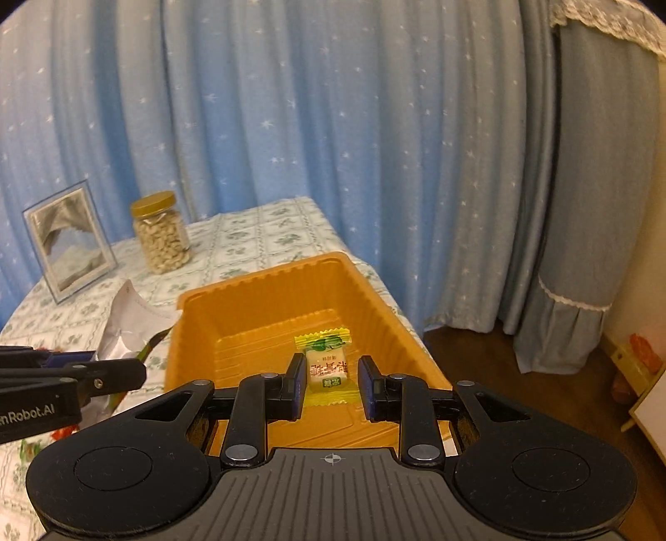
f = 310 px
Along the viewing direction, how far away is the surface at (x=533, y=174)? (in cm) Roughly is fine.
91
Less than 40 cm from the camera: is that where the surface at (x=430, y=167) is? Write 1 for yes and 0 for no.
0
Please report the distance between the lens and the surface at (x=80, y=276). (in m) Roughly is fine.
0.50
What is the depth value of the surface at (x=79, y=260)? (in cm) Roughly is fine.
49
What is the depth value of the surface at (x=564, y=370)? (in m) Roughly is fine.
1.04
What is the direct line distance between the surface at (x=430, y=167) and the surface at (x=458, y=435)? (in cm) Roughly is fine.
97
